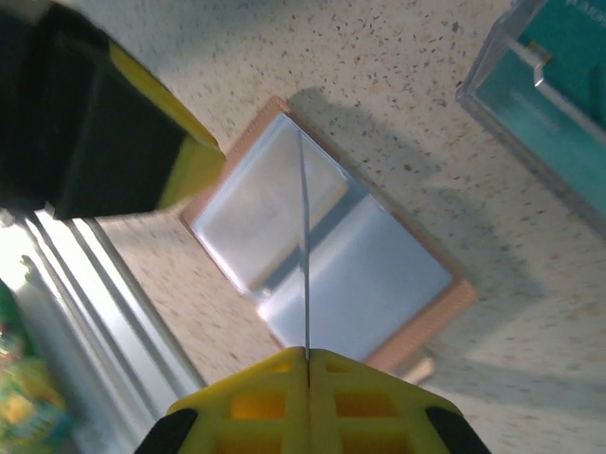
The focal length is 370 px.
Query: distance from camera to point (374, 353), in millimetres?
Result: 195 mm
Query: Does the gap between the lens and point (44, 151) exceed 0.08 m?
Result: yes
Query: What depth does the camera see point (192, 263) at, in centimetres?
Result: 25.2 cm
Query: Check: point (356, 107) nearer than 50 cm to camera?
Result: yes
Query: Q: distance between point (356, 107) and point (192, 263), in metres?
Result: 0.146 m
